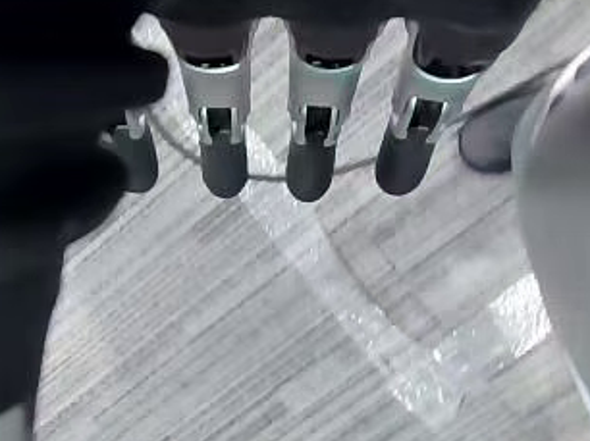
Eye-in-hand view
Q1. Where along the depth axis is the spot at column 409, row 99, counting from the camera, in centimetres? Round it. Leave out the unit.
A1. 14

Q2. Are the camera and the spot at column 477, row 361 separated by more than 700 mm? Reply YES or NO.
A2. NO

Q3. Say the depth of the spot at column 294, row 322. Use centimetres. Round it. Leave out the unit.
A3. 58

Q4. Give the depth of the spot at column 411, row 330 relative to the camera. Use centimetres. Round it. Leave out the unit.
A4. 56

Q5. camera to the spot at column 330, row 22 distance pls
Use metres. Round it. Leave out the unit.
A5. 0.09

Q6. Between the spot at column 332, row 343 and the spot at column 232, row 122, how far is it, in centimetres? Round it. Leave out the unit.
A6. 44

